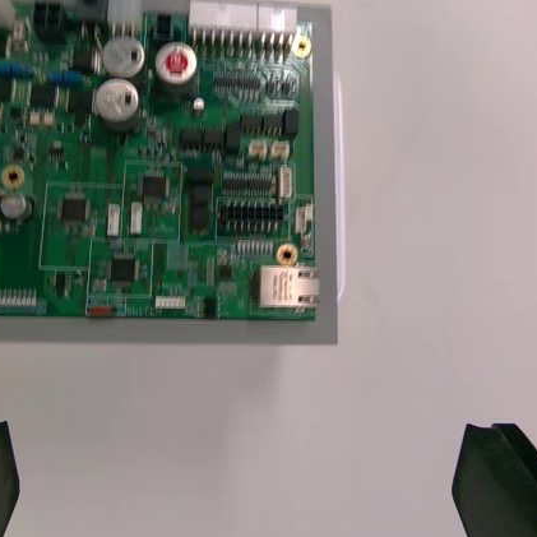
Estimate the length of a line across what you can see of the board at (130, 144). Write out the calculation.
True size ~ 13.1 cm
Opposite edges: (130, 26), (130, 316)
Apparent size = 316 - 26 = 290 px
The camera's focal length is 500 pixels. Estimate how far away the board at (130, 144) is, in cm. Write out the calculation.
Depth = focal length * true size / apparent size = 500 * 13.1 / 290 = 22.6 cm
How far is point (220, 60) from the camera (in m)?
0.23
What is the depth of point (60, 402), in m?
0.34
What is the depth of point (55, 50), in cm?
23.0
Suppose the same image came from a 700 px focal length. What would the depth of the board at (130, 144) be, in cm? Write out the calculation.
Depth = focal length * true size / apparent size = 700 * 13.1 / 290 = 31.6 cm
